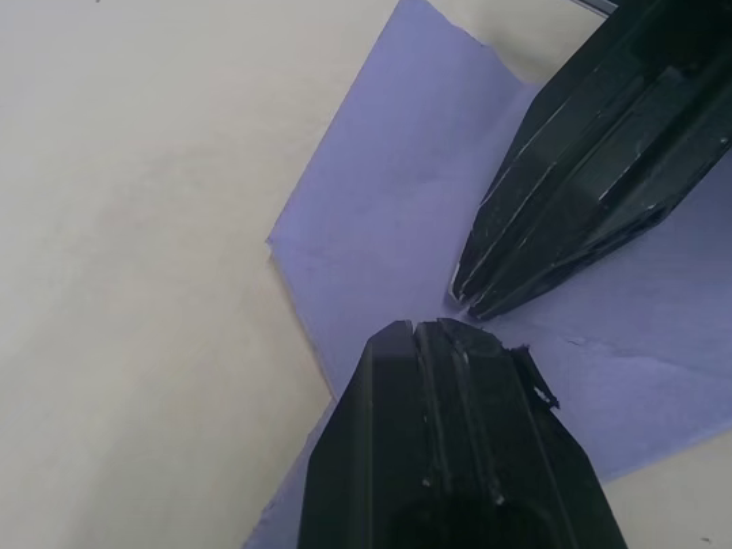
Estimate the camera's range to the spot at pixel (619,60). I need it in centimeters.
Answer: ~9.4 cm
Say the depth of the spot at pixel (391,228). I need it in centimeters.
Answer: ~11.4 cm
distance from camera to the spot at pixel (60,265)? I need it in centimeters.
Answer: ~12.7 cm
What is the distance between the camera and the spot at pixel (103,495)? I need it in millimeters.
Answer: ~94 mm
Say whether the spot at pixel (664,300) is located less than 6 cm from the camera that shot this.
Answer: No
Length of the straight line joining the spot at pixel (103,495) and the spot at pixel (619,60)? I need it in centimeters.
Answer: ~12.0 cm
